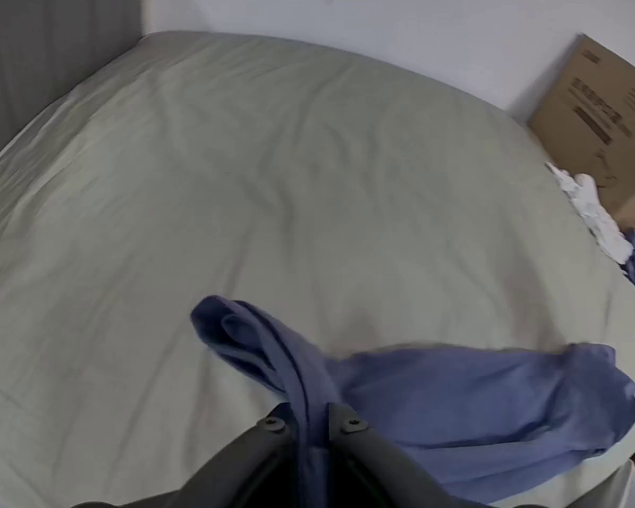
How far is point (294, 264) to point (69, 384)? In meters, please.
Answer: Approximately 0.257 m
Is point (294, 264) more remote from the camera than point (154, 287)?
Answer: Yep
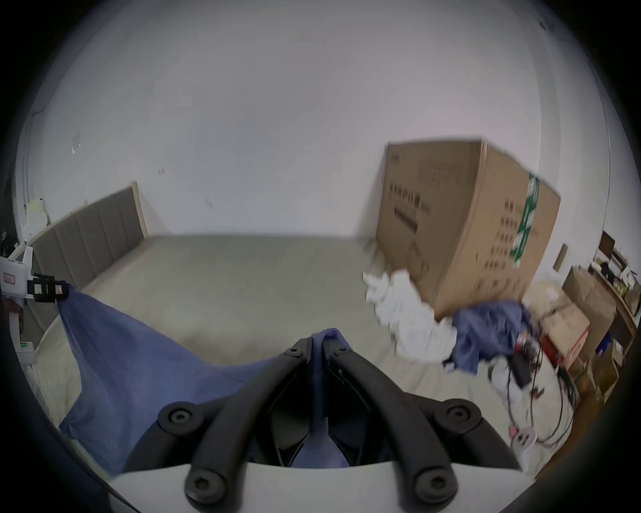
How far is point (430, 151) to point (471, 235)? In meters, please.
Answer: Approximately 0.279 m
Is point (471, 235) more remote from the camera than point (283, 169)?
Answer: Nope
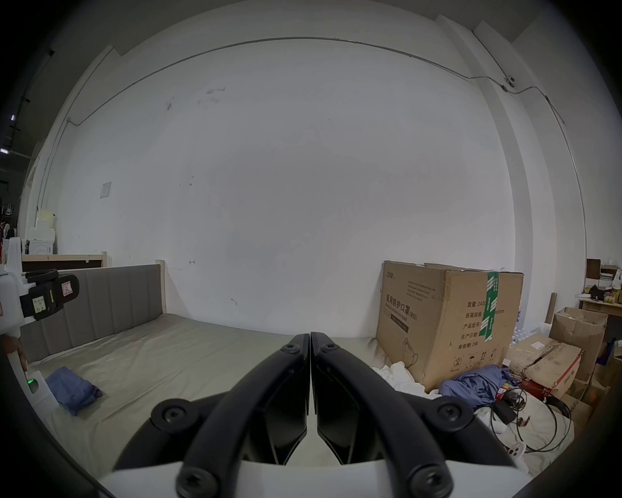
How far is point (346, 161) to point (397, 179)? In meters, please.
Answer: Approximately 0.356 m
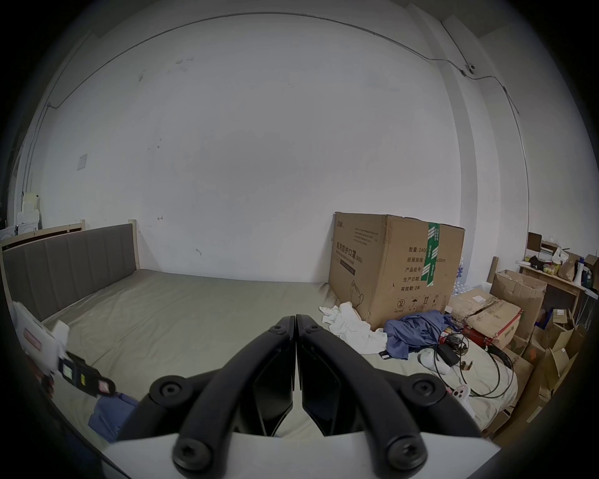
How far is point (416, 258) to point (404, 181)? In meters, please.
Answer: Approximately 0.862 m
